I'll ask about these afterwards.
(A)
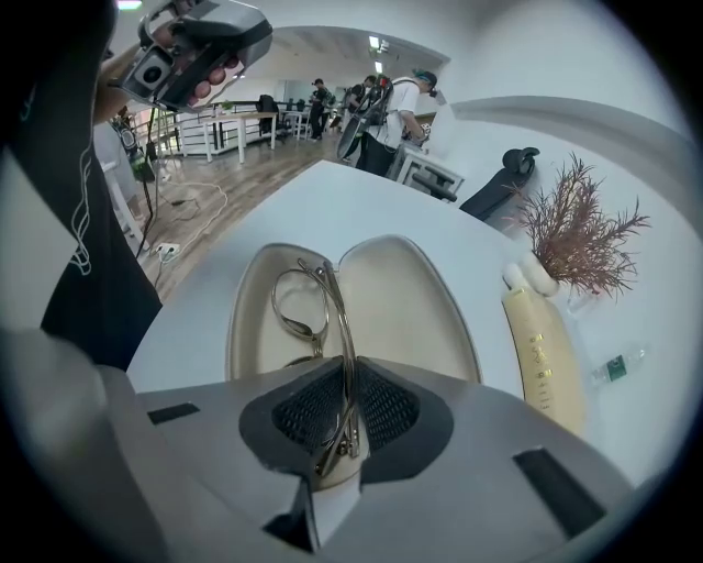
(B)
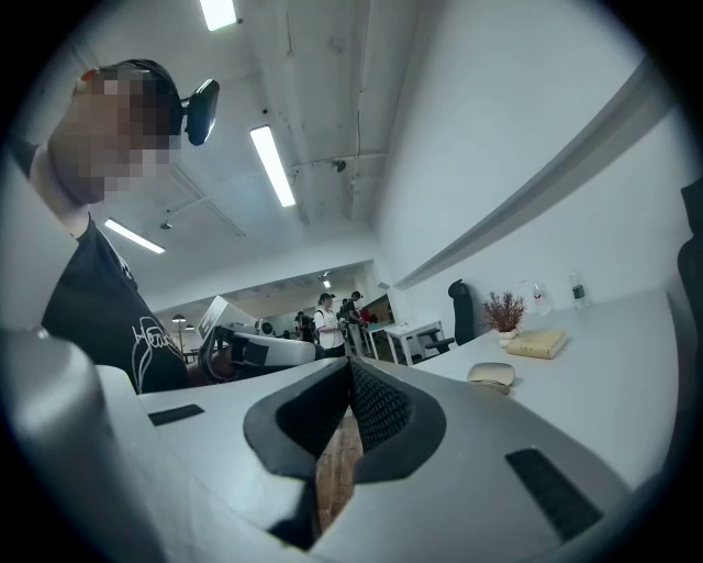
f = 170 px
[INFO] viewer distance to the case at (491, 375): 40 cm.
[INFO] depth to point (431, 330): 186 cm.
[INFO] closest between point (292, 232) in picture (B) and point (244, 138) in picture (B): Point (244, 138) in picture (B).
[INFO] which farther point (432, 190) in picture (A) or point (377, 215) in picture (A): Point (432, 190) in picture (A).
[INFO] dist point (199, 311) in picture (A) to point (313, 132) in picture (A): 499 cm.
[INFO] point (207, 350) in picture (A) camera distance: 10 cm.
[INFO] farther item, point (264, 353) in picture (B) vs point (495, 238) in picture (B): Point (495, 238) in picture (B).
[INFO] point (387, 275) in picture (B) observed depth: 330 cm.
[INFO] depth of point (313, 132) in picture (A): 334 cm.
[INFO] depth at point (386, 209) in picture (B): 263 cm.
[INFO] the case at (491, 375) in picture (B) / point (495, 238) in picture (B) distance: 110 cm.
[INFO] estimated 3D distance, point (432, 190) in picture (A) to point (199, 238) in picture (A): 161 cm.
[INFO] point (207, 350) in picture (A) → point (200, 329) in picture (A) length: 2 cm.
